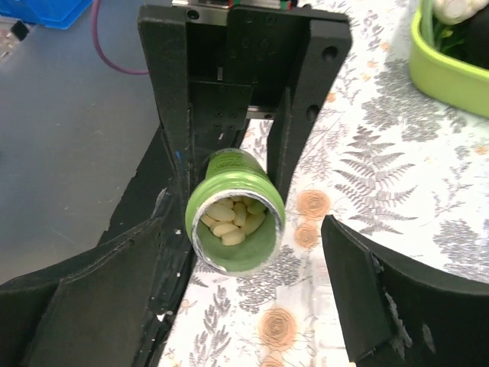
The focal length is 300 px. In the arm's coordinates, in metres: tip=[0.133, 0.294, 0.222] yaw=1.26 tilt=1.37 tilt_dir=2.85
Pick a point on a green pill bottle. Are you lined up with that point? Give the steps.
Green pill bottle: pixel (234, 175)
Spot straight below the gripper: (242, 225)
Error right in the picture ≈ -0.001 m
Error up in the picture ≈ 0.016 m
Picture right, in the arm's axes = (cos(yaw), sin(yaw)) = (cos(1.26), sin(1.26)) = (0.306, 0.952)
Picture up, in the arm's axes = (-sin(yaw), cos(yaw)) = (-0.952, 0.306)
Move = error right × picture right + error up × picture up = -0.001 × (0.306, 0.952) + 0.016 × (-0.952, 0.306) = (-0.016, 0.004) m
New position = tip + move = (0.133, 0.294) + (-0.016, 0.004) = (0.117, 0.298) m
Distance to move = √((-0.016)² + 0.004²) = 0.016 m
Lined up (within 0.02 m)? 0.016 < 0.02, so yes
